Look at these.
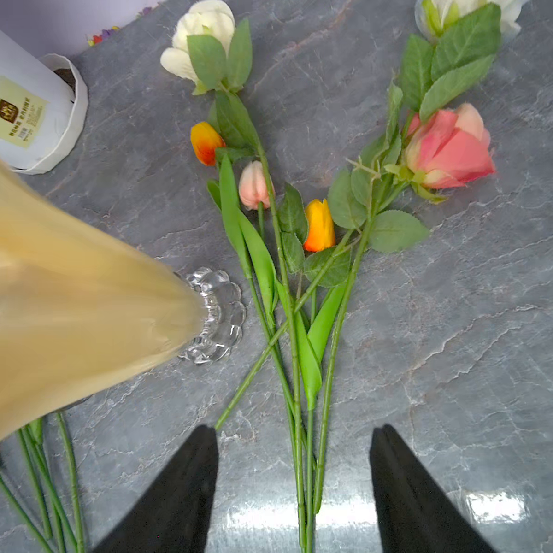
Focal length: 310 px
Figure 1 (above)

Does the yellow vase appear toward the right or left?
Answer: left
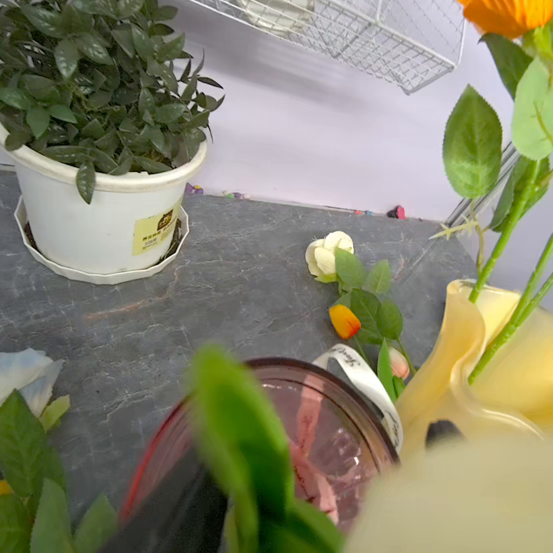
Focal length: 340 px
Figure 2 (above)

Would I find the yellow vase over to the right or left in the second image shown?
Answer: right
